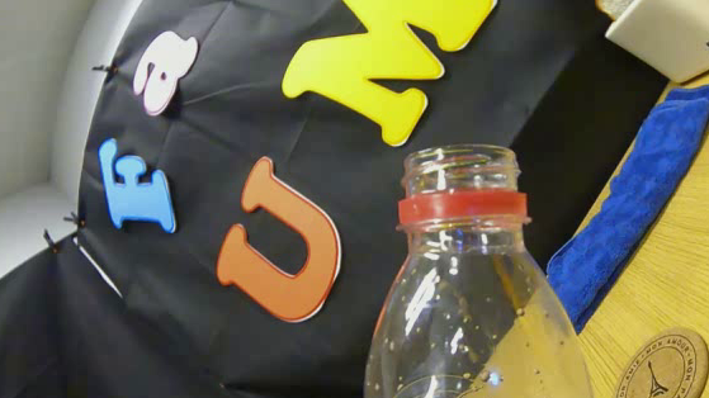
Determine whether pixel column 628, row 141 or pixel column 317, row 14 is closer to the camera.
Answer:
pixel column 628, row 141
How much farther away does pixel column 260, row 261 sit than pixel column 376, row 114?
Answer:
12.5cm
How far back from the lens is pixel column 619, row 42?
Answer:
46.0cm
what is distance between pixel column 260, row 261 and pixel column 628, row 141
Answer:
70.0cm
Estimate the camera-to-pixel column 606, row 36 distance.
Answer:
46.2cm
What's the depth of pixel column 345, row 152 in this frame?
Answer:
68.0cm
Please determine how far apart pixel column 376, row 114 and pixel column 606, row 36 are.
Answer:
38.2cm
